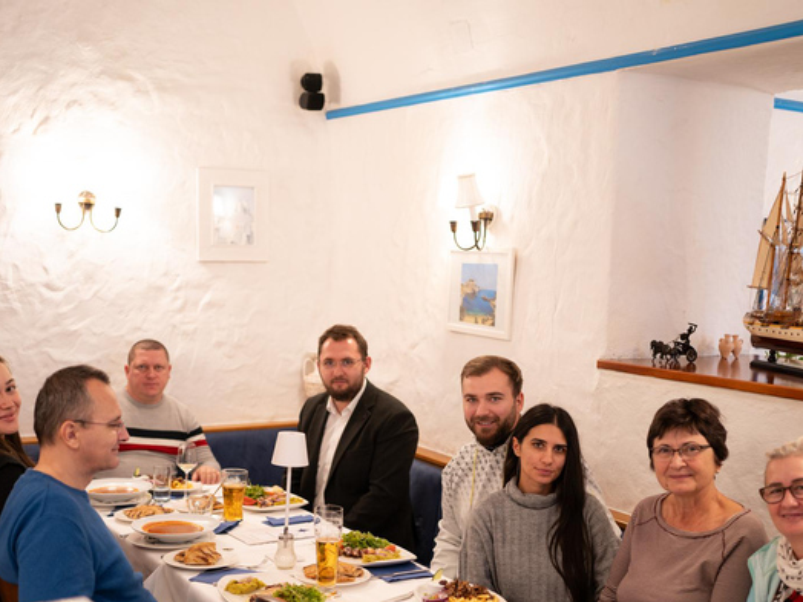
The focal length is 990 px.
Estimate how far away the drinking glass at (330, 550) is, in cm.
300.8
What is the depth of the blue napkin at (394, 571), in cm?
326.6
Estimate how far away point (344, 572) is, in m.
3.12
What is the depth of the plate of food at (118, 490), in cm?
427.7
